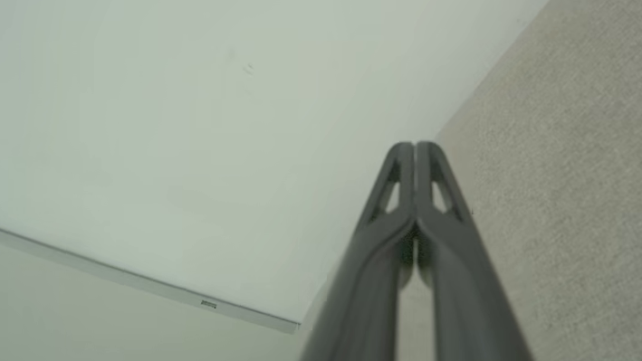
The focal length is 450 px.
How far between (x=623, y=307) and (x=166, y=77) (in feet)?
2.39

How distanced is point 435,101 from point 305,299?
647 millimetres

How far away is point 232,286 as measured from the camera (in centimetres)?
115.5

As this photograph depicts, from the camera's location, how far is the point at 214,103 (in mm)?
776

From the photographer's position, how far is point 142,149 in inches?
34.97

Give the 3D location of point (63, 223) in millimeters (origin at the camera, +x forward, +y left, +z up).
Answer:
(1025, 513, -83)

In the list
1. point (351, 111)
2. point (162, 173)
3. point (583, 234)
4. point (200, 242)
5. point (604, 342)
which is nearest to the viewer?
point (604, 342)

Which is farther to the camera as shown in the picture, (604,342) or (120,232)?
(120,232)

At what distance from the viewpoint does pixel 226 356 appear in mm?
1140

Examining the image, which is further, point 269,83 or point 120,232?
point 120,232

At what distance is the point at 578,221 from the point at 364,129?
536mm

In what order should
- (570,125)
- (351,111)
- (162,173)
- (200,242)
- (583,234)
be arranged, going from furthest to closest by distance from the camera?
(200,242)
(162,173)
(351,111)
(570,125)
(583,234)

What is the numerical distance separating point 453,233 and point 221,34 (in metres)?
0.67

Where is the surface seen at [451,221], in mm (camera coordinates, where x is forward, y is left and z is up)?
(79, -23, -7)

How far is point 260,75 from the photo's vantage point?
0.72 metres

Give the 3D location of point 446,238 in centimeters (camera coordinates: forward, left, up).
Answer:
(7.5, -2.2, -1.0)

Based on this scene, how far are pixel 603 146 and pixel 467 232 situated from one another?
0.19m

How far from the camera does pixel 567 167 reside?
0.793ft

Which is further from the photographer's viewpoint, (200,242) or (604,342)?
(200,242)

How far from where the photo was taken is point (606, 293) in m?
0.19

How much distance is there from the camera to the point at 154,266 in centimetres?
114.5

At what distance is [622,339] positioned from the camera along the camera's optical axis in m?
0.17

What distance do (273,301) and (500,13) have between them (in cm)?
87.8
